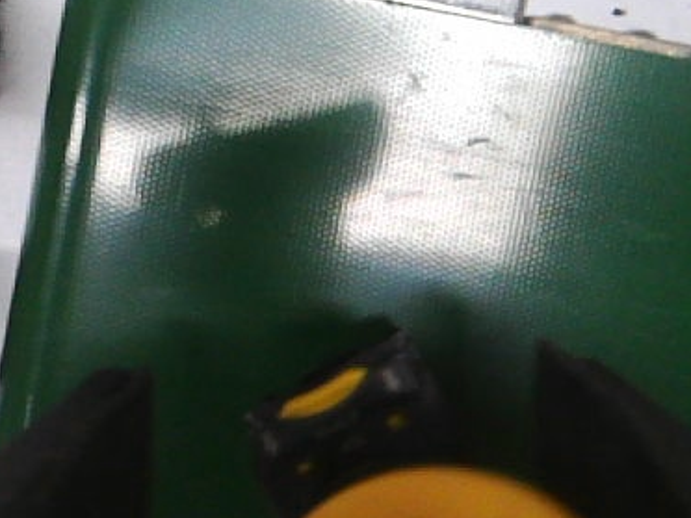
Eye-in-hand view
Can you tell how far the spot at pixel (151, 303) is from the camera? In cm, please.

The spot at pixel (151, 303) is at a depth of 15.8 cm.

Could you check if the spot at pixel (665, 6) is closer to the camera than 35 cm?

Yes

please estimate depth for the spot at pixel (504, 346)
In cm, please.

The photo places the spot at pixel (504, 346) at a depth of 16.2 cm.

Estimate the camera's range to the spot at pixel (56, 424). In cm, please.

The camera sees the spot at pixel (56, 424) at a depth of 10.2 cm.

Checking: how far is the spot at pixel (372, 218) from my camera right now? In cm, please.

Relative to the camera, the spot at pixel (372, 218) sits at a depth of 15.8 cm.

Are the camera and the spot at pixel (381, 182) separated by more than 26 cm?

No

how far away is the spot at pixel (604, 260) from the spot at pixel (56, 424)
In cm, please.

Between the spot at pixel (56, 424) and the spot at pixel (604, 260), the distance is 9.9 cm.

distance camera the spot at pixel (604, 260)
In cm, please.

The estimated depth of the spot at pixel (604, 260) from the camera is 16.1 cm.

